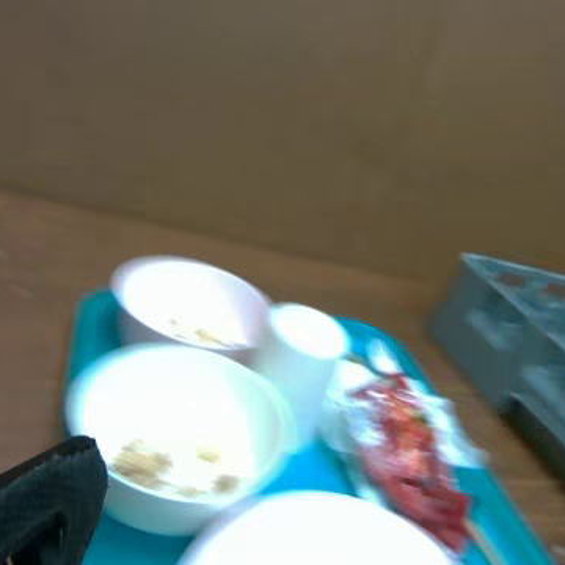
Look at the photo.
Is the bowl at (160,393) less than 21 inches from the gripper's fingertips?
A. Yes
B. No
A
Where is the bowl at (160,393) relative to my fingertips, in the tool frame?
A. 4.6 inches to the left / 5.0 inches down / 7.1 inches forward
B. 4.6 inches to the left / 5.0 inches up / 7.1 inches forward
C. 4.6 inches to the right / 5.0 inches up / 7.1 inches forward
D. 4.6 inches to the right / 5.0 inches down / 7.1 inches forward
A
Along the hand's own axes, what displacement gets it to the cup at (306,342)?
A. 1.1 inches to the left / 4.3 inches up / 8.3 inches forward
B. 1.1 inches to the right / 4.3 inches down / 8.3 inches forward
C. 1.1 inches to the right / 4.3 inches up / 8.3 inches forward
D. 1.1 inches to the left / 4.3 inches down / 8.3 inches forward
D
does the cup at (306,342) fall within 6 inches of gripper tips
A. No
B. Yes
A
